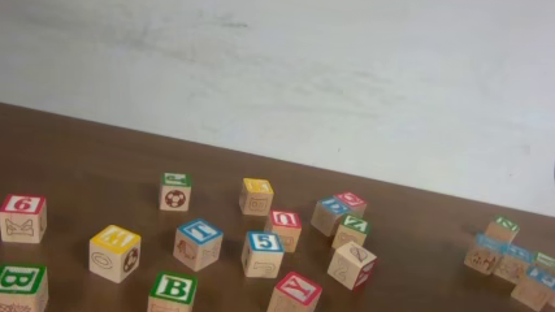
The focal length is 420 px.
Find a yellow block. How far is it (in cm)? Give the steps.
Pixel: (117, 239)
Edge pixels: (100, 232), (131, 246)
Span in the image = √((131 - 100)² + (246 - 232)²) = 34 px
Actual span ≈ 2.9 cm
Depth = focal length · actual span / span in the image = 420 · 2.9 / 34 = 35.8 cm
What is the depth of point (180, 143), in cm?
60.5
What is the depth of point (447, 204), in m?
0.621
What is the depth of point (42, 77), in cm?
58.2
